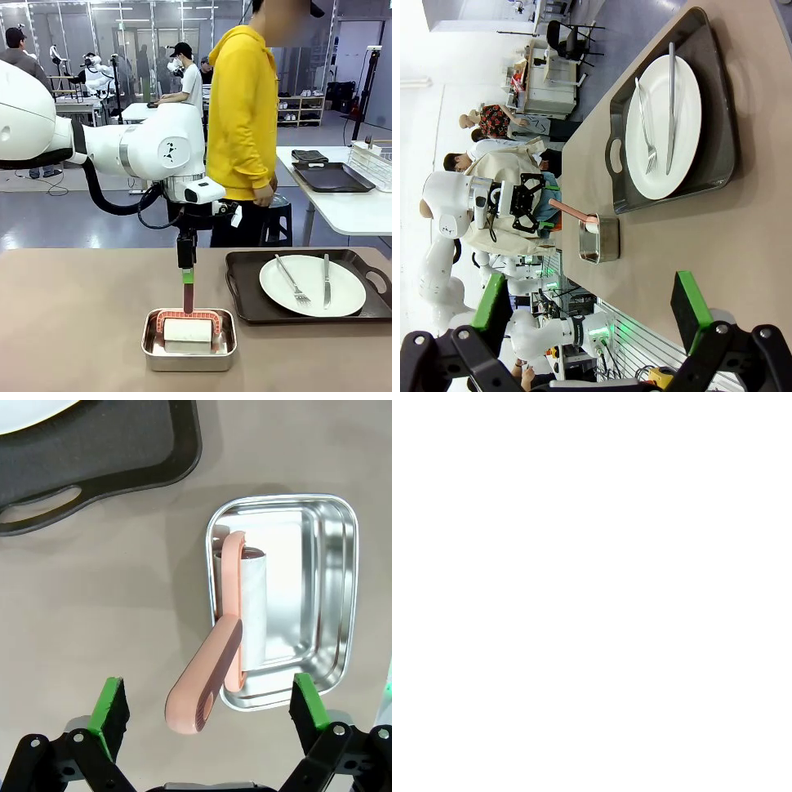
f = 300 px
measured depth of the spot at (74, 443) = 217 mm
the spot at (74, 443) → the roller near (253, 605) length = 205 mm
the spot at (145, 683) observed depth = 298 mm
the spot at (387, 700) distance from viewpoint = 547 mm
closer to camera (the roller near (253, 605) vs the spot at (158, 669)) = the roller near (253, 605)
